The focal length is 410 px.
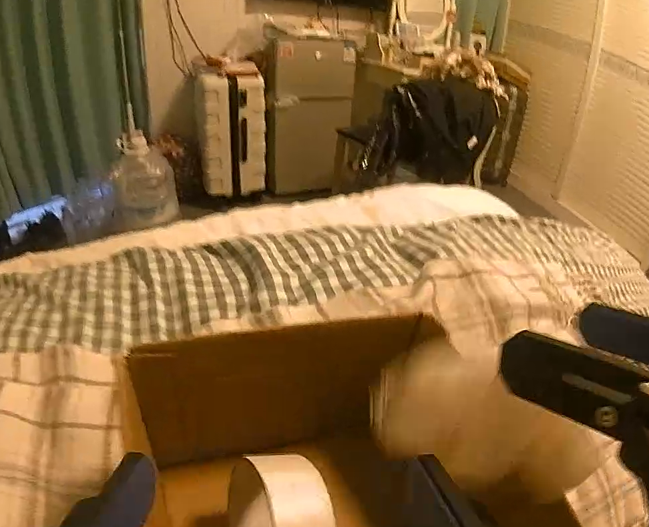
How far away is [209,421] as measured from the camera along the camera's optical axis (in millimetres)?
228

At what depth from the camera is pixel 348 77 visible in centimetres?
187.1

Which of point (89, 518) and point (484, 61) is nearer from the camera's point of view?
point (89, 518)

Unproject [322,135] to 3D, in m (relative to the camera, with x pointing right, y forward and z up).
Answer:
(0.000, 1.952, 0.634)

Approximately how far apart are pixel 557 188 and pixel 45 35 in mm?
2956

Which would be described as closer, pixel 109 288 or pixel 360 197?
pixel 109 288

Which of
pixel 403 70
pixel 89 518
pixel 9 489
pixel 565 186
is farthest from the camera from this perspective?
pixel 565 186

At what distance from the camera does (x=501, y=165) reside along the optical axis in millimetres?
2484

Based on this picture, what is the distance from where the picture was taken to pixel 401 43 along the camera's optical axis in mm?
2034

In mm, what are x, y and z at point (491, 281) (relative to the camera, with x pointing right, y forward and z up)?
(165, 382, -11)

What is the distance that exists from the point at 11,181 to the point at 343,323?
7.340ft

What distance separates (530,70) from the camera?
2.256 metres

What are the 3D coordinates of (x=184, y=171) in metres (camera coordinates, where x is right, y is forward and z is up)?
(-0.637, 1.828, 0.455)

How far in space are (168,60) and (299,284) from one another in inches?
74.75

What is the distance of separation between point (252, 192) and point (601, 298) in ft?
5.525

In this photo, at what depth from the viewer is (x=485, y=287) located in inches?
14.71

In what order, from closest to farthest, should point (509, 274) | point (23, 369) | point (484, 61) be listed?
point (23, 369) < point (509, 274) < point (484, 61)

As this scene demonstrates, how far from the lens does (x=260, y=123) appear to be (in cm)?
175.1

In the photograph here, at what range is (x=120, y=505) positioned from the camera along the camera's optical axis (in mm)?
77

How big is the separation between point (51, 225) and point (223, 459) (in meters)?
1.862

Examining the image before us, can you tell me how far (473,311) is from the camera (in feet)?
1.171

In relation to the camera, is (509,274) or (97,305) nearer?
(97,305)

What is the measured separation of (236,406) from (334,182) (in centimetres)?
162.4
